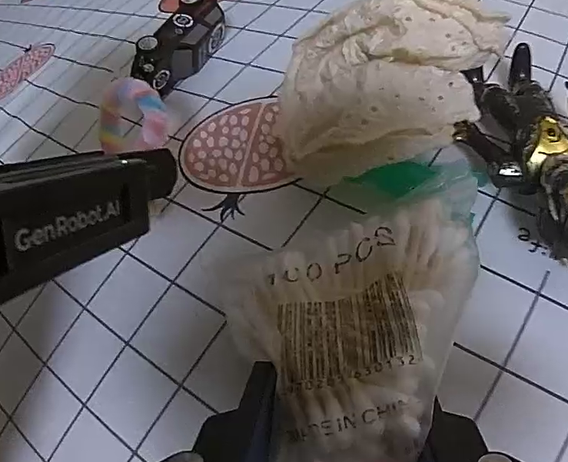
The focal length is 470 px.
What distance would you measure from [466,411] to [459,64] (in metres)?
0.12

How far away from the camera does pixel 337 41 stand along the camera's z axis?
0.17 metres

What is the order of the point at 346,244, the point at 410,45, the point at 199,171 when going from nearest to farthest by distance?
1. the point at 346,244
2. the point at 410,45
3. the point at 199,171

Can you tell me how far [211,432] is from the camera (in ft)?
0.29

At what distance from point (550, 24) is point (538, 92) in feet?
0.33

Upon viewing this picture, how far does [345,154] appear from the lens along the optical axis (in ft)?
0.48

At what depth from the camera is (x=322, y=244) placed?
0.416ft

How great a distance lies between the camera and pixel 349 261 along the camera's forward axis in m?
0.12

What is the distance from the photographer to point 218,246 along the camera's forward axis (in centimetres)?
18.1

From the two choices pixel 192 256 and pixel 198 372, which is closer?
pixel 198 372

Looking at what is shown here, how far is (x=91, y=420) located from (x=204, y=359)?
0.165ft

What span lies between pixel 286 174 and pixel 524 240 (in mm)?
97

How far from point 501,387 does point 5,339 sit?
0.657ft

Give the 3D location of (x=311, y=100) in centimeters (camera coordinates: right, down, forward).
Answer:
(0.9, -4.7, 16.5)

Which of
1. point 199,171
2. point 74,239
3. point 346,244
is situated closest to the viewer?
point 74,239

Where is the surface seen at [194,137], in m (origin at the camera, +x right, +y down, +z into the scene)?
(-0.043, -0.044, 0.220)

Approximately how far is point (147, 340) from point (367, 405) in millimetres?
101

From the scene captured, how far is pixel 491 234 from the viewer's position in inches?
6.13

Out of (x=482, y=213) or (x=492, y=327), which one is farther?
(x=482, y=213)

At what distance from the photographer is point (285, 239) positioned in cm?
17.5

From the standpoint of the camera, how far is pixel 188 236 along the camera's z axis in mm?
188

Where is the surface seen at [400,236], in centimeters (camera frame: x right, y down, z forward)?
(2.9, 0.1, 11.5)

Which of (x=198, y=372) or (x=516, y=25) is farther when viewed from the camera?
(x=516, y=25)
